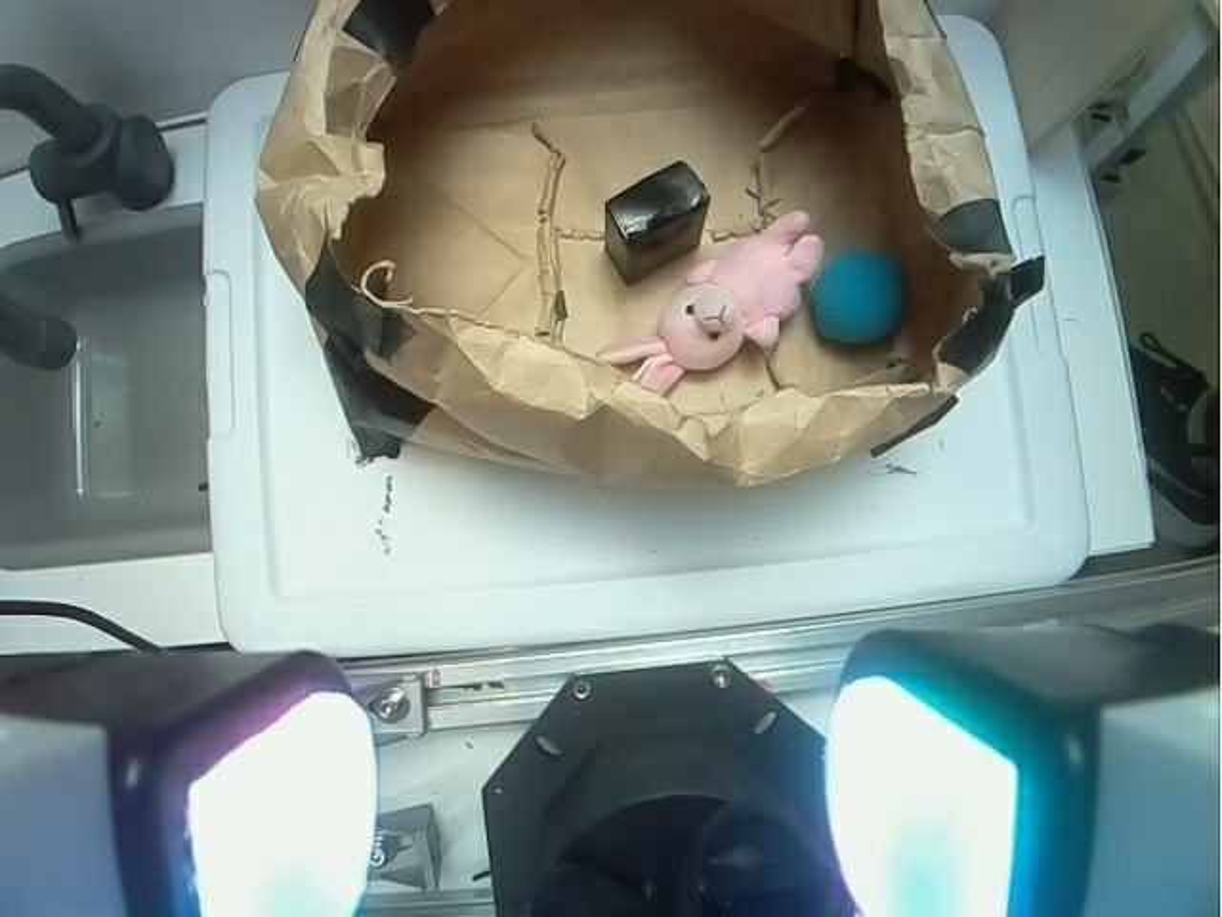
Q: To move the ball away from the middle of the image, do I slide it right or left?
[a] right [b] left
A: [a]
Q: A vertical line starts at the photo's centre and slides sideways. To cross the ball before reaching a side edge, which way should it slide, left or right?
[a] left [b] right
A: [b]
